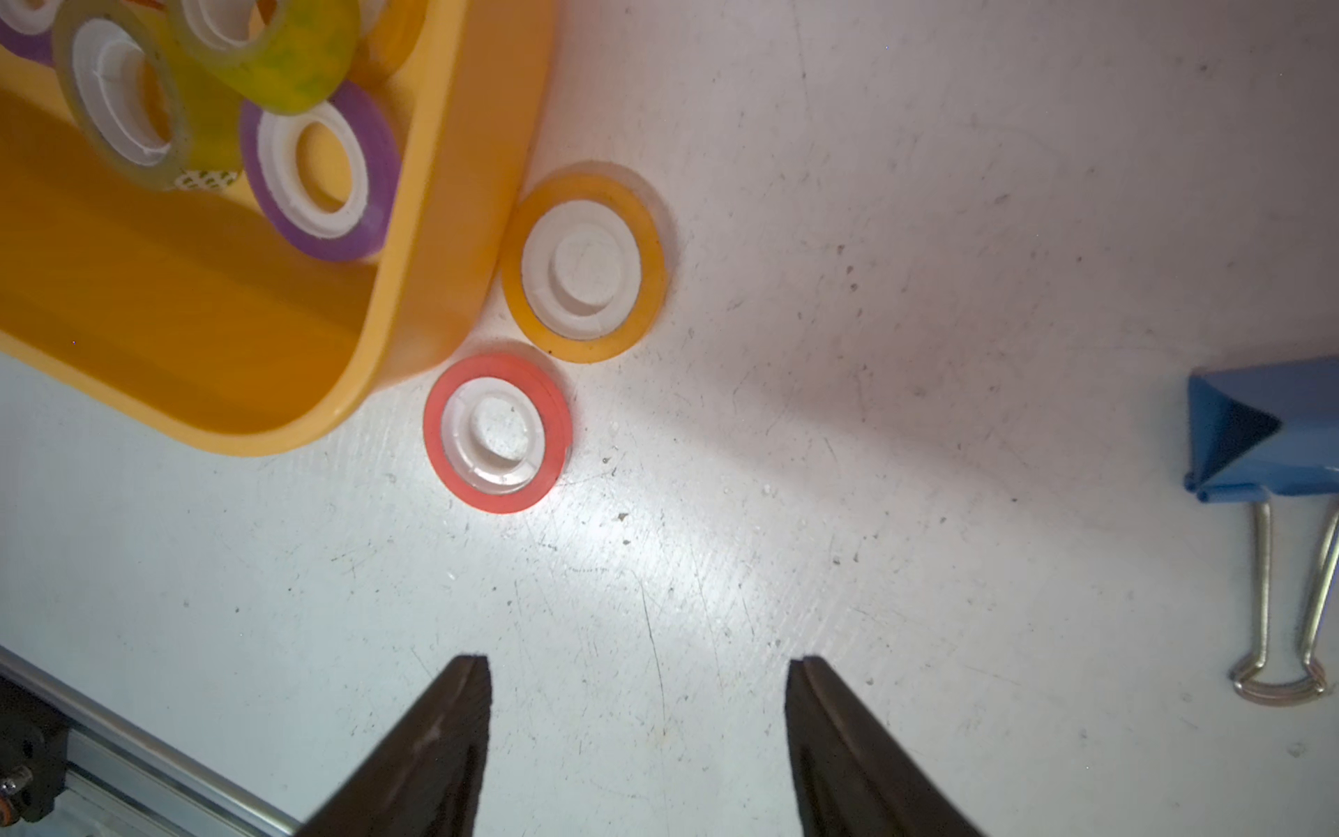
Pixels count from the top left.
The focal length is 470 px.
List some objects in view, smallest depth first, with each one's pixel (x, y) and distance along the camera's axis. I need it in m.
1. yellow tape roll: [298, 60]; 0.132 m
2. yellow tape roll: [570, 224]; 0.149 m
3. purple tape roll: [357, 230]; 0.159 m
4. yellow tape roll: [159, 119]; 0.160 m
5. red tape roll: [525, 482]; 0.167 m

